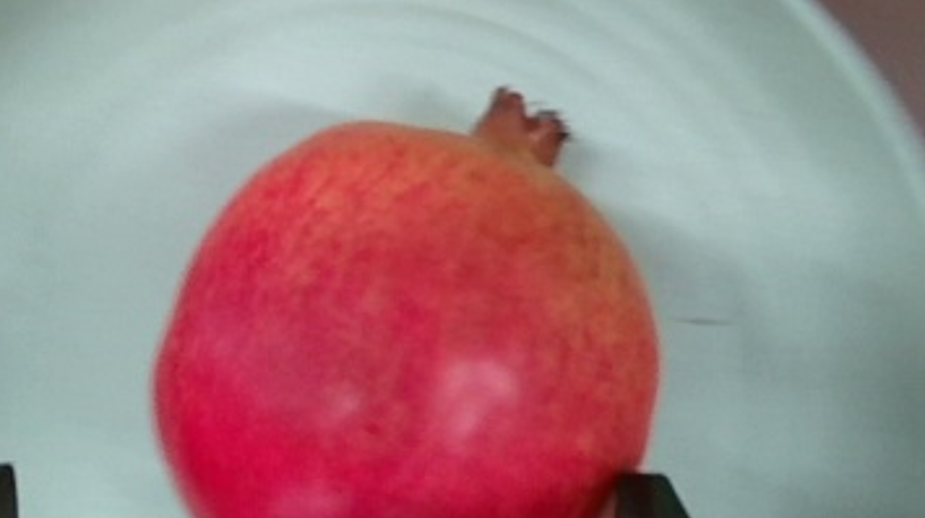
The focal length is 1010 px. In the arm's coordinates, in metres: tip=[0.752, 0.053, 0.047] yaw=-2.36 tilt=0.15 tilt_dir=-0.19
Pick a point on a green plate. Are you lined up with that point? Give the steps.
Green plate: pixel (19, 201)
Spot straight below the gripper: (323, 493)
Gap right in the picture ≈ -0.067 m
Gap up in the picture ≈ 0.046 m
Picture right, in the arm's axes = (cos(yaw), sin(yaw)) = (cos(-2.36), sin(-2.36)) = (-0.710, -0.704)
Picture up, in the arm's axes = (-sin(yaw), cos(yaw)) = (0.704, -0.710)
Move = gap right × picture right + gap up × picture up = -0.067 × (-0.710, -0.704) + 0.046 × (0.704, -0.710) = (0.080, 0.015) m
New position = tip + move = (0.752, 0.053) + (0.080, 0.015) = (0.832, 0.068) m
Distance to move = √(0.080² + 0.015²) = 0.081 m
Lined up (within 0.02 m)? 0.081 ≥ 0.02, so no
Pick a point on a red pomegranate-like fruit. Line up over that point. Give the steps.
Red pomegranate-like fruit: pixel (407, 370)
Spot straight below the gripper: (323, 493)
Gap right in the picture ≈ 0.015 m
Gap up in the picture ≈ 0.027 m
Picture right, in the arm's axes = (cos(yaw), sin(yaw)) = (cos(-2.36), sin(-2.36)) = (-0.710, -0.704)
Picture up, in the arm's axes = (-sin(yaw), cos(yaw)) = (0.704, -0.710)
Move = gap right × picture right + gap up × picture up = 0.015 × (-0.710, -0.704) + 0.027 × (0.704, -0.710) = (0.008, -0.030) m
New position = tip + move = (0.752, 0.053) + (0.008, -0.030) = (0.760, 0.023) m
Distance to move = √(0.008² + (-0.030)²) = 0.031 m
Lined up to begin with (within 0.02 m)? 0.031 ≥ 0.02, so no
